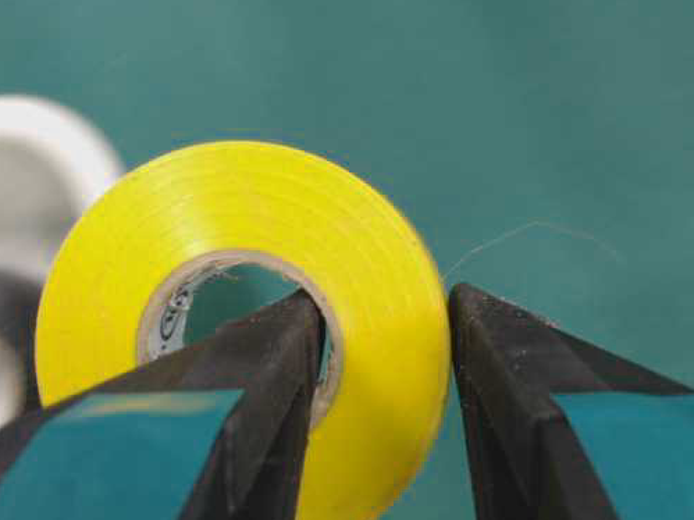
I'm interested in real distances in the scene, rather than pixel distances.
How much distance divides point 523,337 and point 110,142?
17.6cm

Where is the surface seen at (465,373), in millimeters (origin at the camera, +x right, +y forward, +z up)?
(19, 141, -18)

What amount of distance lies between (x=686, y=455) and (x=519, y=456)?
2.5cm

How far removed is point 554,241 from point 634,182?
0.026m

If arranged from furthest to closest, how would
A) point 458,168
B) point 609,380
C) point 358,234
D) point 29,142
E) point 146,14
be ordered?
point 146,14 > point 458,168 > point 29,142 > point 358,234 > point 609,380

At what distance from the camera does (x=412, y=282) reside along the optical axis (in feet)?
0.443

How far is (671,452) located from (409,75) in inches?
7.17

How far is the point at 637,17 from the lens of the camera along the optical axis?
235 millimetres

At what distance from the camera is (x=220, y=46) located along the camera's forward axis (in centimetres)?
25.9

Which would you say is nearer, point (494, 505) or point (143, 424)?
point (143, 424)

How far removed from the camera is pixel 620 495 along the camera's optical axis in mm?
75

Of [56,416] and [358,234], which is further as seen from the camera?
[358,234]

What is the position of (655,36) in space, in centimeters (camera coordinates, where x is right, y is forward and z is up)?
(8.1, 23.4, 5.8)

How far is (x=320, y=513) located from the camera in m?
0.139

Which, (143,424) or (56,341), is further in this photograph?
(56,341)

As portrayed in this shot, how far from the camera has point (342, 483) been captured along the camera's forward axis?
0.452 ft

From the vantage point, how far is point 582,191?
23.6 cm

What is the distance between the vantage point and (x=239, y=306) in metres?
0.252

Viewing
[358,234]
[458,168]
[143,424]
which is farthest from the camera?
[458,168]

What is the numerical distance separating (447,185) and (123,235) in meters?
0.123

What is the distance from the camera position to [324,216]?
13.6 centimetres

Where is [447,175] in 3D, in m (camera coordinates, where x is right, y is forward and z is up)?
(0.028, 0.244, 0.023)
